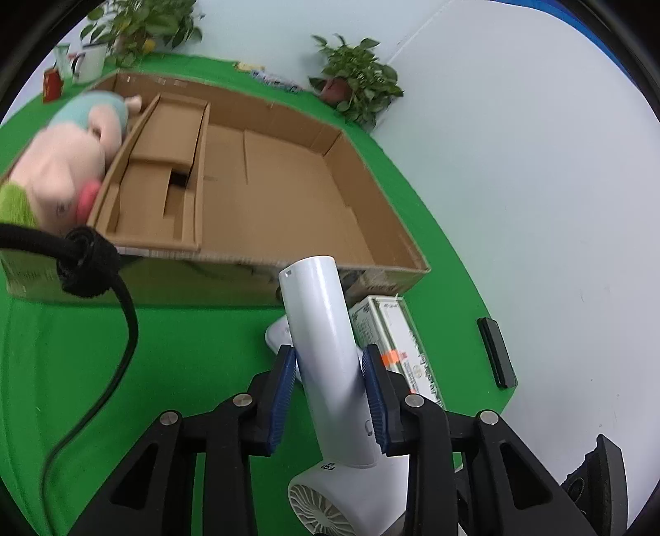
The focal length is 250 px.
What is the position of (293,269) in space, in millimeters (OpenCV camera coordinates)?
(-17, -6, 112)

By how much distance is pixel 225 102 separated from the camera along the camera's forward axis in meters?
0.338

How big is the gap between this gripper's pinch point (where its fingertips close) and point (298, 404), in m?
0.106

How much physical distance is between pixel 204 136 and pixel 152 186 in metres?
0.094

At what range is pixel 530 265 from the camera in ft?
1.714

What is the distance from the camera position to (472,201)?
0.668 metres

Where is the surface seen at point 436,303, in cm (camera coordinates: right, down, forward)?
(19.9, 3.6, 44.7)

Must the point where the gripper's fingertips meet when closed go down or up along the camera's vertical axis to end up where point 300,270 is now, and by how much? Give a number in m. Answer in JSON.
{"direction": "up", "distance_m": 0.041}

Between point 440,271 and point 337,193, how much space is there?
0.298 meters

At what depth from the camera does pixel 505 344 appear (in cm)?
56.6

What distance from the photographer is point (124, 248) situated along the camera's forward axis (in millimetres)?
112

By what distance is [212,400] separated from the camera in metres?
0.163

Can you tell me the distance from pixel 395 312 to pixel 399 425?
237 millimetres

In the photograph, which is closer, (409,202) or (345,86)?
(409,202)

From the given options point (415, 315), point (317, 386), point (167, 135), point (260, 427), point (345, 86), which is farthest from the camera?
point (345, 86)

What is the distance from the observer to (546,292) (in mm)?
481

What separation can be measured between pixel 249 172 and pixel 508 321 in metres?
0.709

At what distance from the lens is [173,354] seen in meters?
0.164

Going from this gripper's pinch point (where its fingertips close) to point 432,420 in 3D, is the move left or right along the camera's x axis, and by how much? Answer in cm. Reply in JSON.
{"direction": "right", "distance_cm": 2.9}

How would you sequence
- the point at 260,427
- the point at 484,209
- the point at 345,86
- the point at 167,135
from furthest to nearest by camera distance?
1. the point at 345,86
2. the point at 484,209
3. the point at 167,135
4. the point at 260,427

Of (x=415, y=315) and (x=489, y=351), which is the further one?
(x=489, y=351)

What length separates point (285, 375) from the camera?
0.086m

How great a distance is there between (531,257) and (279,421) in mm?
727

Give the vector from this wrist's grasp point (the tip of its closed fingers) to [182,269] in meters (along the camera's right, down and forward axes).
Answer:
(-0.097, -0.045, 0.015)

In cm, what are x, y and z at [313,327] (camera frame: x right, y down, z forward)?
(-0.7, 1.9, 10.5)

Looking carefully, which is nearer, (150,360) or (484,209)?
(150,360)

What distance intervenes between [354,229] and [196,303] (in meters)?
0.275
